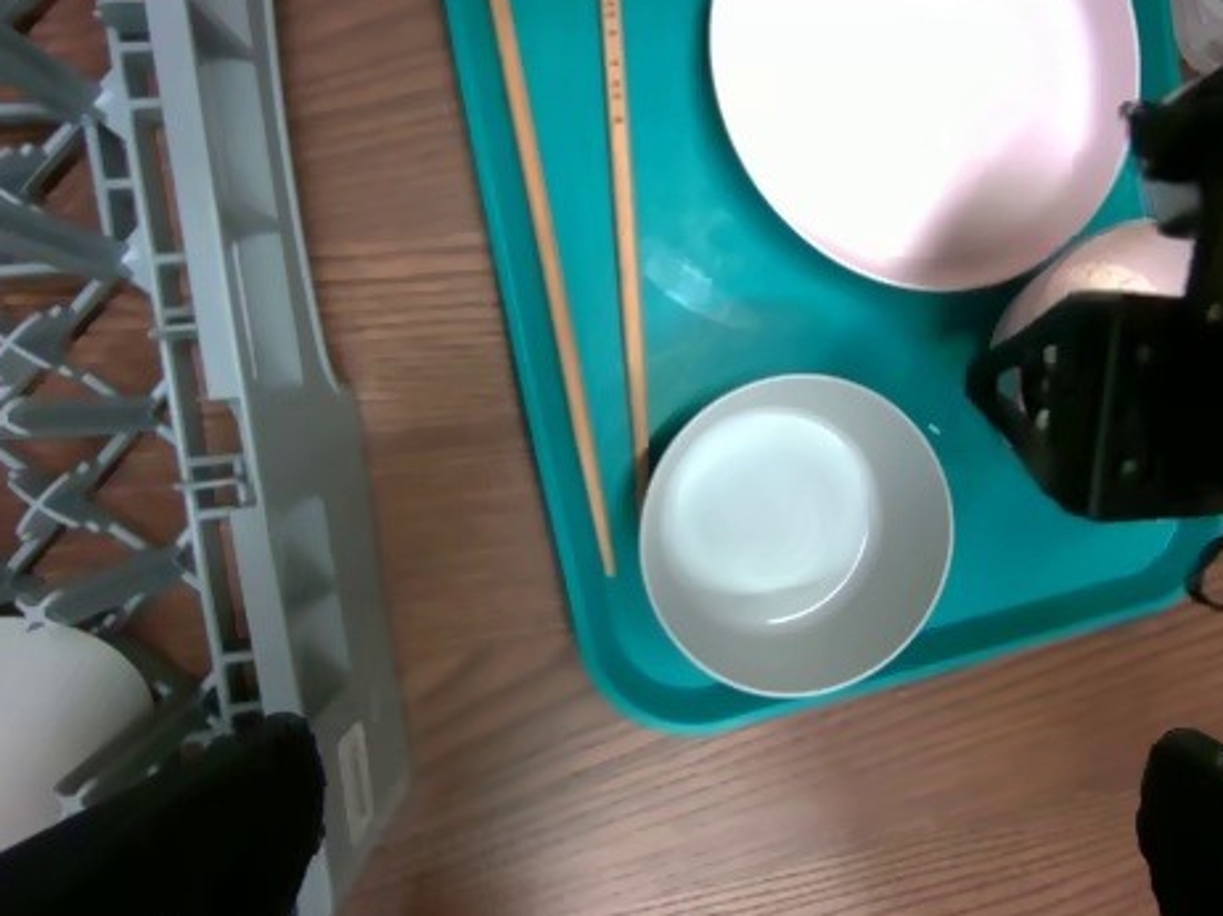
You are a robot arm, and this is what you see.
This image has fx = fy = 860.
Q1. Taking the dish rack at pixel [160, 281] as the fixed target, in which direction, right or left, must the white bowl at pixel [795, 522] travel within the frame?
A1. Left

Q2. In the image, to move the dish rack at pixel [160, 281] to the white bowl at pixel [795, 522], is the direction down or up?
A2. Down

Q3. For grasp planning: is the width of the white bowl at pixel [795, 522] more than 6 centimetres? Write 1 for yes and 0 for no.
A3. 1

